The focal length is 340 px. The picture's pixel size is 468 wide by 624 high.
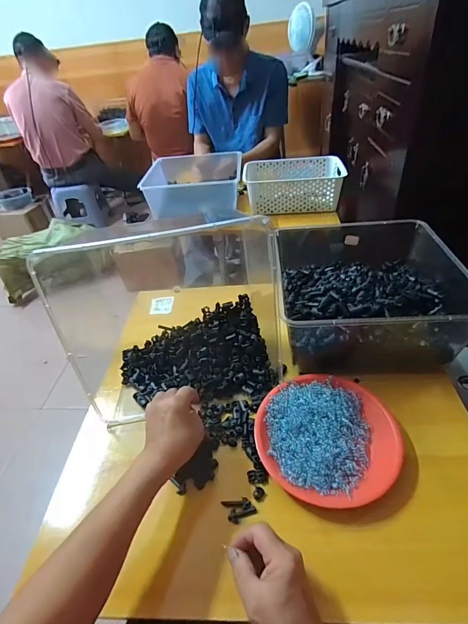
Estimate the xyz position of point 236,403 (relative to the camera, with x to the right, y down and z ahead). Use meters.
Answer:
(0.003, 0.148, 0.546)

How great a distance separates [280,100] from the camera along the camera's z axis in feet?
4.747

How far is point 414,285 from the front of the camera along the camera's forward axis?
1.961 ft

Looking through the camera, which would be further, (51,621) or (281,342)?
(281,342)

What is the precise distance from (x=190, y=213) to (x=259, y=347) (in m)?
0.724

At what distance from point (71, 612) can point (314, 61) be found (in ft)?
8.395

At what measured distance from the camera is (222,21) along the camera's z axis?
46.31 inches

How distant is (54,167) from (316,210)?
194.9 cm

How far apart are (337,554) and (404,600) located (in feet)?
0.249

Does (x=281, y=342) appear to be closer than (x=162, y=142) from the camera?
Yes

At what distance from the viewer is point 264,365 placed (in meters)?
0.579

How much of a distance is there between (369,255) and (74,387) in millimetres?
1224

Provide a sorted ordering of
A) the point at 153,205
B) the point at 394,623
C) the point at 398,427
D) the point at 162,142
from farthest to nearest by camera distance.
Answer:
the point at 162,142 → the point at 153,205 → the point at 398,427 → the point at 394,623

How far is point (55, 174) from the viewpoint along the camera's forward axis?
7.464ft

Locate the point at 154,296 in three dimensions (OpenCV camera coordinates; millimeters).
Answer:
(-185, -37, 781)

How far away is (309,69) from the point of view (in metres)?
2.066

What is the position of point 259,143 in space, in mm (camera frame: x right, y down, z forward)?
(114, -757, 1518)

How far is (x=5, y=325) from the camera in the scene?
5.721ft

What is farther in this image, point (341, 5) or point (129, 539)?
point (341, 5)

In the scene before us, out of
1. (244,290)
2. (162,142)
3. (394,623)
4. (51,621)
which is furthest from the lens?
(162,142)

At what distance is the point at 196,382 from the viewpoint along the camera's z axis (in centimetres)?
57.0

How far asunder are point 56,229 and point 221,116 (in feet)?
3.374

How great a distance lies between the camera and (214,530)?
45.4 centimetres
